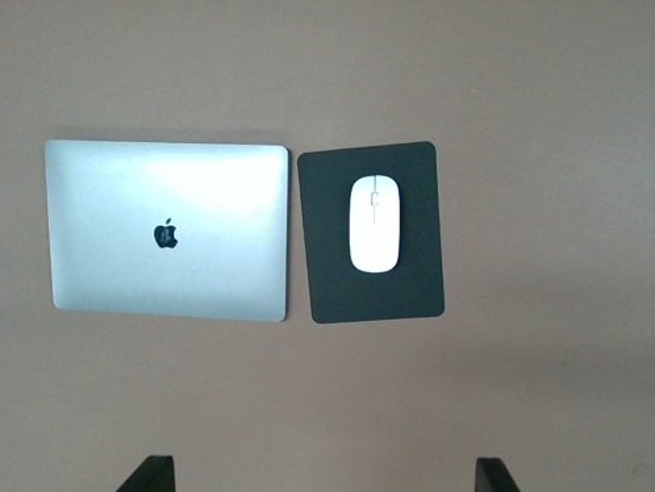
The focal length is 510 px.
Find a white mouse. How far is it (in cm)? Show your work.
Location: (374, 196)
Opposite edges: (374, 175), (374, 272)
Span in the image = 272 - 175 = 97 px
Actual span ≈ 11.4 cm
Distance = focal length × actual span / span in the image = 510 × 11.4 / 97 = 59.9 cm
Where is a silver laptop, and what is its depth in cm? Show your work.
Location: (172, 229)
Opposite edges: (49, 227), (286, 233)
Span in the image = √((286 - 49)² + (233 - 227)²) = 237 px
Actual span ≈ 30.6 cm
Distance = focal length × actual span / span in the image = 510 × 30.6 / 237 = 65.8 cm
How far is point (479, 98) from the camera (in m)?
0.58
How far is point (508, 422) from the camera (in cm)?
64.3
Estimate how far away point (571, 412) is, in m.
0.64
